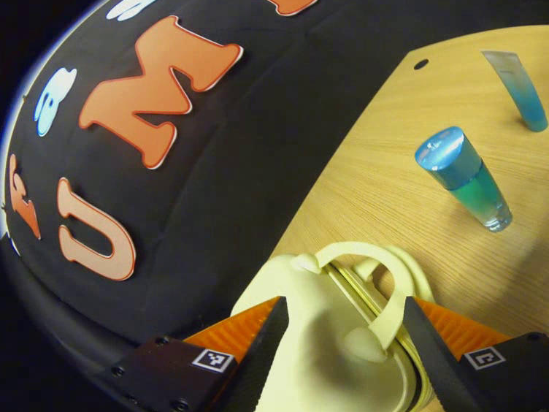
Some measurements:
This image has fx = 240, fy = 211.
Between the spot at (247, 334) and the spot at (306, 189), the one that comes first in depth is the spot at (247, 334).
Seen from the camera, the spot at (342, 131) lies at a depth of 65.5 centimetres.
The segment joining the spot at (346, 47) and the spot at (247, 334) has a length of 80.2 centimetres.
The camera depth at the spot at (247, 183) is 64.0 centimetres.
